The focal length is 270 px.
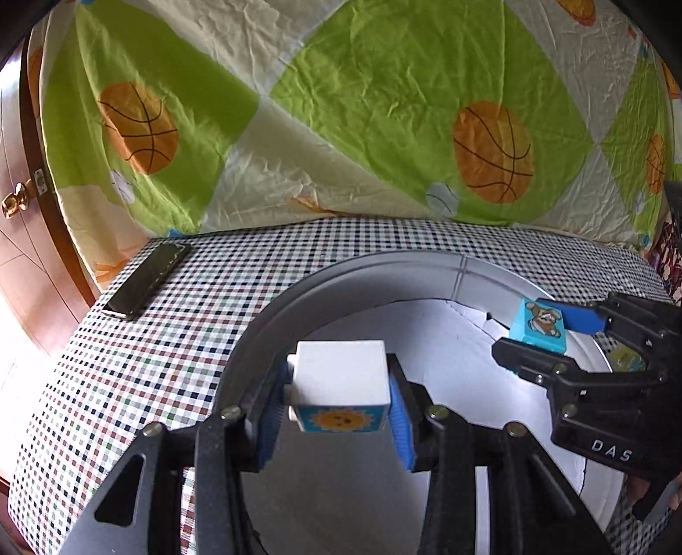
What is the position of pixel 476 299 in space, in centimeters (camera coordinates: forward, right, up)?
(23.0, 12.8, -1.9)

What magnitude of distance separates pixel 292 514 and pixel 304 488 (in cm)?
2.0

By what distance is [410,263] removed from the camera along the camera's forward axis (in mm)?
225

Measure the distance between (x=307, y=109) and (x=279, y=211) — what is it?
0.513ft

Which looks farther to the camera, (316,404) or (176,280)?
(176,280)

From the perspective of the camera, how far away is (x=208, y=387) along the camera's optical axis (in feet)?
0.616

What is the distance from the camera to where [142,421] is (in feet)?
0.501

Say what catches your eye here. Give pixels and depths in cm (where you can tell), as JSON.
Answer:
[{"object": "dark phone", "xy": [145, 281], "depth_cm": 29.1}, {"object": "brass knob", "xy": [16, 204]}, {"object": "white toy block", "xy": [340, 380], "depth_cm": 9.8}, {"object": "checked tablecloth", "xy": [158, 353], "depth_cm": 21.1}, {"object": "round metal tin", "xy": [272, 310], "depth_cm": 17.4}, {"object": "turquoise block", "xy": [540, 327], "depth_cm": 12.2}]

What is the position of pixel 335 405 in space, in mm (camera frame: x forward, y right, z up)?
(90, -2, -46)

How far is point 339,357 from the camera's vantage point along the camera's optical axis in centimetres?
10.6

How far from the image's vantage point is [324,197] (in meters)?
0.381

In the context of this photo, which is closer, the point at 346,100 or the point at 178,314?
the point at 178,314

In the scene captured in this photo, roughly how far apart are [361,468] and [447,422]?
10.4cm

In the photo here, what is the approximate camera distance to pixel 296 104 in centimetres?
28.4

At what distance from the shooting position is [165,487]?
41 mm

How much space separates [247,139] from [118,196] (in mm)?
254

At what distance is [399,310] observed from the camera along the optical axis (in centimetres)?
24.2
